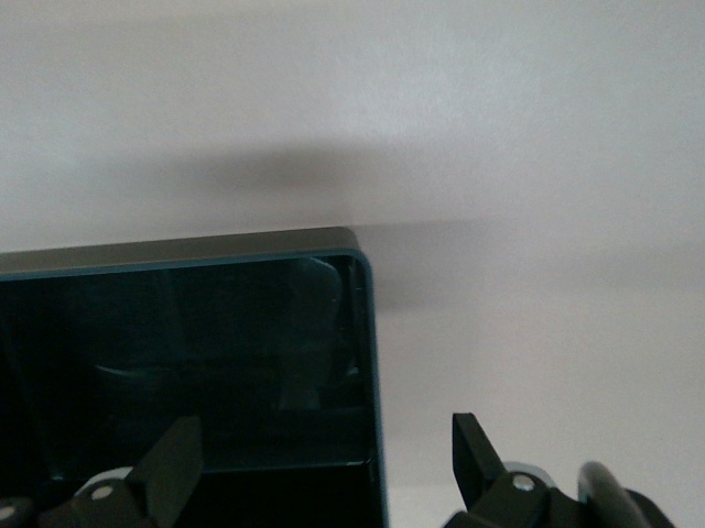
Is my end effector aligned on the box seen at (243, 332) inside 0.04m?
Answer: no
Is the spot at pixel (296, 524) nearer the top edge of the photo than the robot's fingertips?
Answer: no
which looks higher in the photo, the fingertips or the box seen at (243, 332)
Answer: the box seen at (243, 332)
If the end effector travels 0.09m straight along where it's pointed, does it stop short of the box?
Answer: yes
